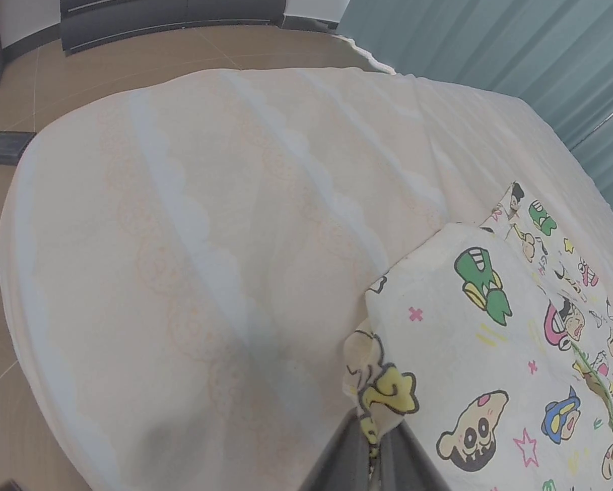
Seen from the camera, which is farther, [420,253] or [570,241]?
[570,241]

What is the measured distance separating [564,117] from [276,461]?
1.630 meters

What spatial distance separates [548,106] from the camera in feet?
2.850

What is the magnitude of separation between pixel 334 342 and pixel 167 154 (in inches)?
4.89

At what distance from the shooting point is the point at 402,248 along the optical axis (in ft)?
0.467

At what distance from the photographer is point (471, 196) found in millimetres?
199

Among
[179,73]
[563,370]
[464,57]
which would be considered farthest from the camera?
[464,57]

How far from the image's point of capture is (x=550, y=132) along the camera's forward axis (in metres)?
0.729

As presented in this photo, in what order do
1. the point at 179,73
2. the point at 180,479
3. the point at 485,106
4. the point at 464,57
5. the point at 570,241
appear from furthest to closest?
the point at 464,57 → the point at 179,73 → the point at 485,106 → the point at 570,241 → the point at 180,479

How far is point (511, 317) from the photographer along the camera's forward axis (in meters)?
0.116

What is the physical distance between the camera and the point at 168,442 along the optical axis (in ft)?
0.237

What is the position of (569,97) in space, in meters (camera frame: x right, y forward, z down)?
(1.198, 0.763, -0.791)

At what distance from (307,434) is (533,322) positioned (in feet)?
0.488

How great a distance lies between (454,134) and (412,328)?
264 millimetres

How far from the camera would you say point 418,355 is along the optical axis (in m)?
0.093

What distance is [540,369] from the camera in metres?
0.100

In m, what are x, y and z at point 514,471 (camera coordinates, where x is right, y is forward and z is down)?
(0.096, 0.072, 0.112)

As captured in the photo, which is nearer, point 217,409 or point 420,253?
point 217,409

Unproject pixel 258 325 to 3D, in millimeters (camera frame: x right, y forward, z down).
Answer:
(-19, 99, 30)

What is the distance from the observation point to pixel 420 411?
0.085 meters

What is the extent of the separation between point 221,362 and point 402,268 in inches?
3.76

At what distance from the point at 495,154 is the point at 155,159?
0.371 meters

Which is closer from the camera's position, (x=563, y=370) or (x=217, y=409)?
(x=217, y=409)
